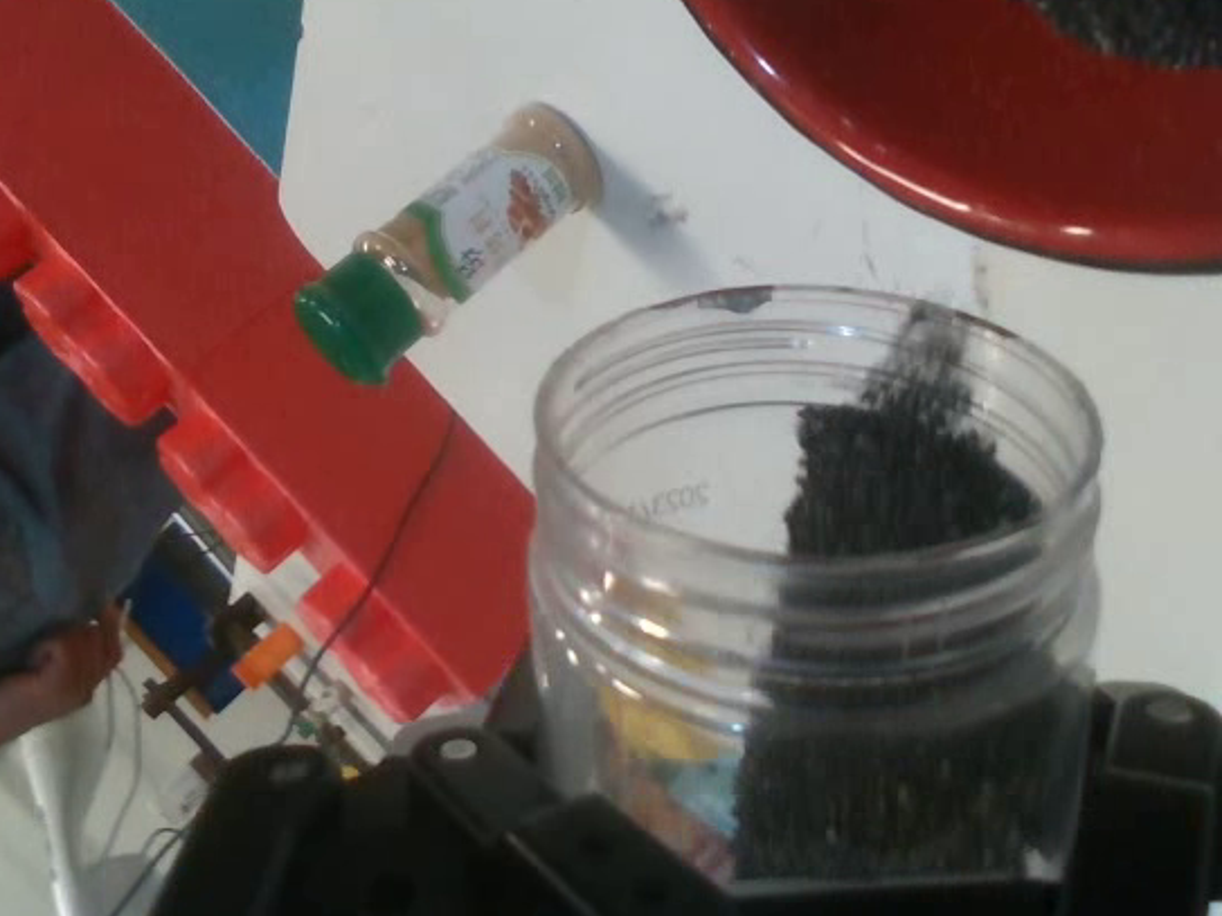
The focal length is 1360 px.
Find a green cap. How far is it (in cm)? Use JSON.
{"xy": [358, 316], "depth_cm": 39.0}
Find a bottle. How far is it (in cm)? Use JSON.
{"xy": [408, 271], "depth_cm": 39.8}
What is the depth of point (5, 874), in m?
4.10
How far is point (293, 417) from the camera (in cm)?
92.7
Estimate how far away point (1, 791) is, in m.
4.12
